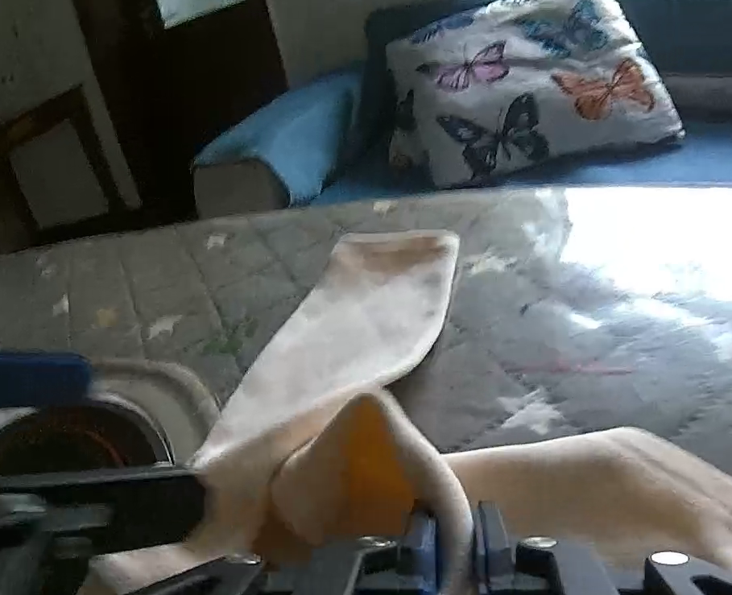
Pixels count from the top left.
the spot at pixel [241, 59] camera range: 209.0 centimeters
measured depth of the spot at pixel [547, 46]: 125.4 centimeters
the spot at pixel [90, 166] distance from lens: 236.2 centimeters
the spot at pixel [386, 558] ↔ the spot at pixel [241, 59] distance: 225.9 centimeters
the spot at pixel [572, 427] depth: 21.5 centimeters
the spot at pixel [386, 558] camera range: 9.5 centimeters
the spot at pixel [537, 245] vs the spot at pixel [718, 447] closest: the spot at pixel [718, 447]
